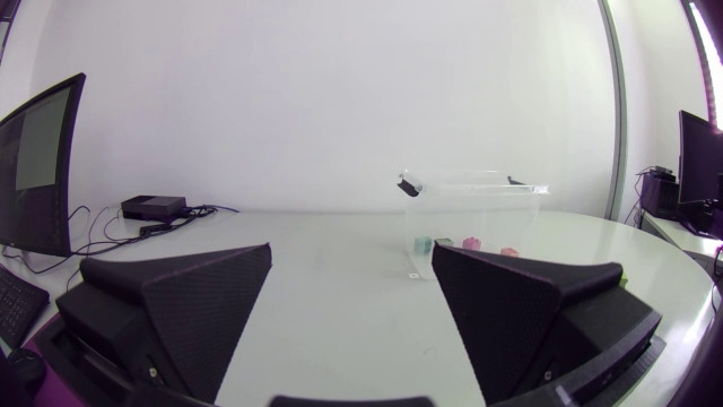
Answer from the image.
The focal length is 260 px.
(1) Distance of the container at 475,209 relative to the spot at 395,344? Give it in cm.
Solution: 24.7 cm
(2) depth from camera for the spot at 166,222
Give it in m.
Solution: Around 0.641 m.
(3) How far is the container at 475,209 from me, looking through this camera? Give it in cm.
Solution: 39.1 cm.
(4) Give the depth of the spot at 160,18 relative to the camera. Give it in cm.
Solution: About 64.2 cm from the camera.
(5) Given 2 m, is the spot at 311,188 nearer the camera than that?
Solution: Yes.
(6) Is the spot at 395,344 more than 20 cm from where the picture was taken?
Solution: Yes.
